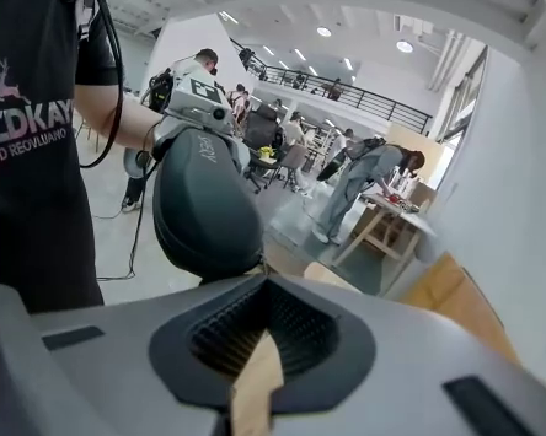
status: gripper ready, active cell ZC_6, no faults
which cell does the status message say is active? the active cell is ZC_6.
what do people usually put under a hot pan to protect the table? a trivet
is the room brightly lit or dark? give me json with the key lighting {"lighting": "brightly lit"}
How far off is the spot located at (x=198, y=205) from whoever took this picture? The depth is 11.8 cm.
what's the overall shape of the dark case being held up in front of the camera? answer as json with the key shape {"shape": "elongated with rounded ends, like an oval"}
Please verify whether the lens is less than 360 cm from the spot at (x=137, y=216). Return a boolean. True
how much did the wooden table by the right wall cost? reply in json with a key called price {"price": "can't tell from the photo"}
